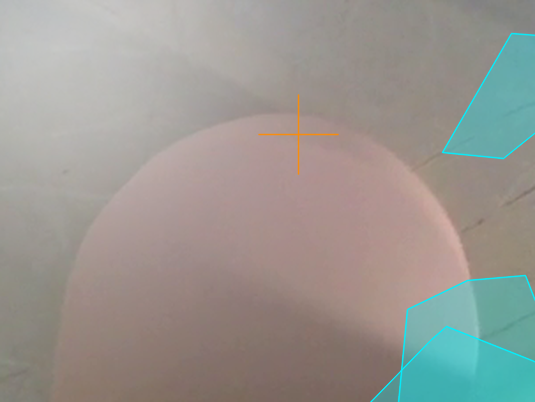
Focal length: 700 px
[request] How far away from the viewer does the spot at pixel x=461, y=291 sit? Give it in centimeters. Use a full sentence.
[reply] The picture puts the spot at pixel x=461, y=291 at a depth of 6.5 centimeters.
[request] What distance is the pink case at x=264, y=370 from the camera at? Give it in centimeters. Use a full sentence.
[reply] The camera is separated from the pink case at x=264, y=370 by 6.5 centimeters.
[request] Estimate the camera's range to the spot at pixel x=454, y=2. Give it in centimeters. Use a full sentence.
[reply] Relative to the camera, the spot at pixel x=454, y=2 sits at a depth of 7.9 centimeters.
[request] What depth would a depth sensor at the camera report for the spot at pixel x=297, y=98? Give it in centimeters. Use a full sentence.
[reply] The spot at pixel x=297, y=98 sits 8.3 centimeters from the camera.
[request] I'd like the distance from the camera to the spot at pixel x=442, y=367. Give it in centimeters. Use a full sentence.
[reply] Seen from the camera, the spot at pixel x=442, y=367 lies at a depth of 6.5 centimeters.
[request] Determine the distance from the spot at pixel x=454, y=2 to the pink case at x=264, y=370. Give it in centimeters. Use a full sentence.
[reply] Going straight from the spot at pixel x=454, y=2 to the pink case at x=264, y=370 covers 4.6 centimeters.
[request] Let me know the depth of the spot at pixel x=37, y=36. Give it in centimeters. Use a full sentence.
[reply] From the lens, the spot at pixel x=37, y=36 is about 8.5 centimeters away.
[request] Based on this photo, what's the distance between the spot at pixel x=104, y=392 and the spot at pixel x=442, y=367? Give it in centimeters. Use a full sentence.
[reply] The spot at pixel x=104, y=392 and the spot at pixel x=442, y=367 are 3.2 centimeters apart.
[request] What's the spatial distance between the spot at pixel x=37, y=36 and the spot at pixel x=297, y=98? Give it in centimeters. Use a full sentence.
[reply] The real-world distance between the spot at pixel x=37, y=36 and the spot at pixel x=297, y=98 is approximately 3.3 centimeters.
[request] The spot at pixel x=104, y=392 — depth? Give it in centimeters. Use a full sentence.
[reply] The distance from the camera to the spot at pixel x=104, y=392 is 6.6 centimeters.
